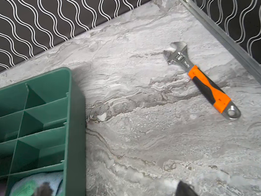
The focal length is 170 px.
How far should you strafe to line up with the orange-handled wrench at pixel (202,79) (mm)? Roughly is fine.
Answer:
right: 167 millimetres
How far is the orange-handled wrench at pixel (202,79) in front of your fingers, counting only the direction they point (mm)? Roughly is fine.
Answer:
roughly 224 millimetres
